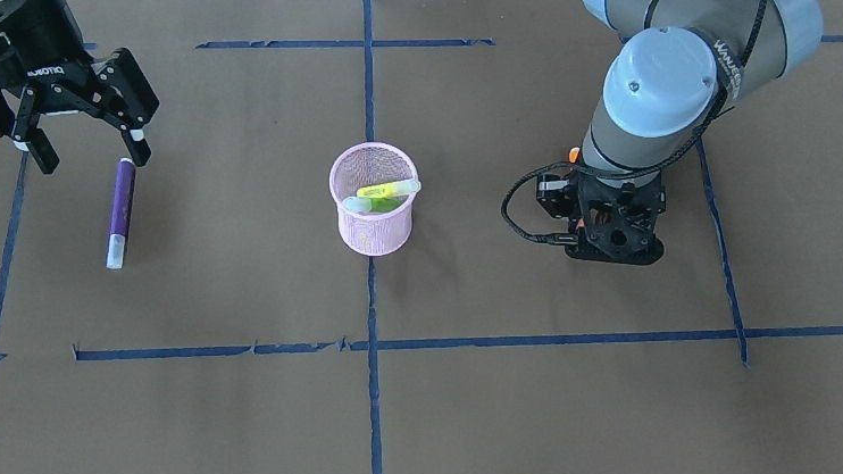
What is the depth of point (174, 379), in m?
0.811
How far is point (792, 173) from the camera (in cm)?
94.4
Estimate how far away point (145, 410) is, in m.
0.799
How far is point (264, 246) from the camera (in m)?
0.879
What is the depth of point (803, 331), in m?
0.862
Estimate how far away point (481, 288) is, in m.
0.869
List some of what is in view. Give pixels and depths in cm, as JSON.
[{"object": "purple highlighter pen", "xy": [123, 198], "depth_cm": 88.1}, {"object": "yellow highlighter pen", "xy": [380, 190], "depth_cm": 84.2}, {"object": "pink mesh pen holder", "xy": [359, 166], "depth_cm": 85.7}]
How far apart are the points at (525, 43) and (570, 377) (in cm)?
44.0
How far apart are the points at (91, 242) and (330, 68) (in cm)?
34.9
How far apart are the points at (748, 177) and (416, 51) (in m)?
0.435
